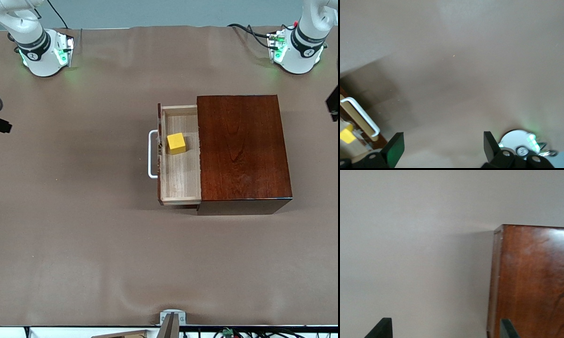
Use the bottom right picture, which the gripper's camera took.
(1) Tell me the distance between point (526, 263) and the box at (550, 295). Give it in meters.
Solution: 0.086 m.
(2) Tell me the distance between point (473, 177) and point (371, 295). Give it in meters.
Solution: 0.545 m.
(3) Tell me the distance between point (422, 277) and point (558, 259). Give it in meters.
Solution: 0.427 m.
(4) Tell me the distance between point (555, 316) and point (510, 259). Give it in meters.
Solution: 0.155 m.
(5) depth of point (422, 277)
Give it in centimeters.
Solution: 64.0 cm.
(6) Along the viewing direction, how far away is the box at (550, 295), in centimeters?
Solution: 38.0 cm.
